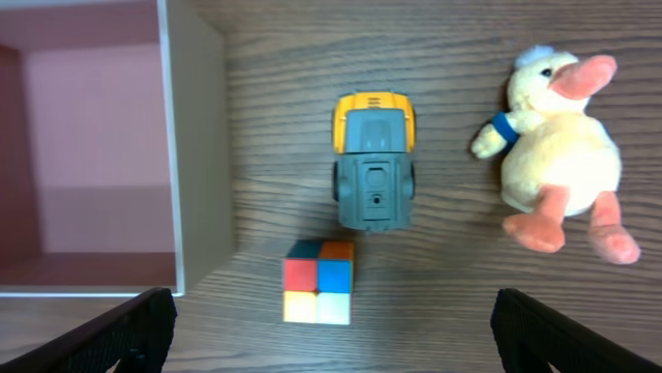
[request] Where's the plush animal relative to the claw, left or right?
[reply] right
[request] How far to go forward till I'm level with the plush animal, in centimetres?
[reply] 12.1 cm
